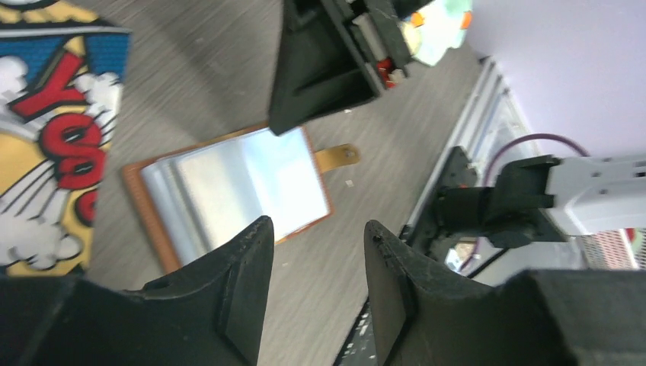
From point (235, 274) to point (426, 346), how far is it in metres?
0.048

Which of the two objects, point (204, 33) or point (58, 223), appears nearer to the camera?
point (58, 223)

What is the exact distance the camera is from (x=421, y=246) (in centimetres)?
40.4

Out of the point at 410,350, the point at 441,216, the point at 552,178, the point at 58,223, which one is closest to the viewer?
the point at 410,350

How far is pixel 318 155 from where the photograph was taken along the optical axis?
32.6 cm

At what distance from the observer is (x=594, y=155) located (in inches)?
23.98

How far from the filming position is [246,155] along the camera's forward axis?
271mm

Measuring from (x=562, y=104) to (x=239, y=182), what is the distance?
0.591m

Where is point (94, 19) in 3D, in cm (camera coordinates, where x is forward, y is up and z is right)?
(21.0, 10.7, -14.8)

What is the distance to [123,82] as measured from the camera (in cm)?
23.1

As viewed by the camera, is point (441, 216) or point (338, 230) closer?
point (338, 230)

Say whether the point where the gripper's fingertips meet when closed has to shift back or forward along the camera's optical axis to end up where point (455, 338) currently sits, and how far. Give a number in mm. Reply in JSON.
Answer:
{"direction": "back", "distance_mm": 96}

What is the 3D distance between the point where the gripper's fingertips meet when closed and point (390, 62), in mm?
99

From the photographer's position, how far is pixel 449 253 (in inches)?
17.39

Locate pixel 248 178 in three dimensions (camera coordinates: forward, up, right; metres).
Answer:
(0.270, 0.006, -0.061)

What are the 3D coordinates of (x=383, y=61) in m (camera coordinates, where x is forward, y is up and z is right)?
(0.181, 0.068, 0.033)

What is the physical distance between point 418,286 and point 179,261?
20.8 centimetres

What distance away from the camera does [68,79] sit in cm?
20.6

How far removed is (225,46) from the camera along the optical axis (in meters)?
0.280

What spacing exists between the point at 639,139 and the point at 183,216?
71.0cm

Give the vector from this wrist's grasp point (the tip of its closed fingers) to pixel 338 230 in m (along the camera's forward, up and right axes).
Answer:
(0.190, -0.029, 0.019)

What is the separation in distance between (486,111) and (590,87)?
16.5 centimetres

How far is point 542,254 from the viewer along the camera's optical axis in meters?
0.646

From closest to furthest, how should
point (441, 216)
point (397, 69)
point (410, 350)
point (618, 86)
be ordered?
1. point (410, 350)
2. point (397, 69)
3. point (441, 216)
4. point (618, 86)

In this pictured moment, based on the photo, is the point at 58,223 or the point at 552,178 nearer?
the point at 58,223

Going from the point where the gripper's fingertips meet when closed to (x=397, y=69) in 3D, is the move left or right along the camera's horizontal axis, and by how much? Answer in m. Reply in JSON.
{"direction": "right", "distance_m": 0.043}

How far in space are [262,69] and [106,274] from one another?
0.669 ft
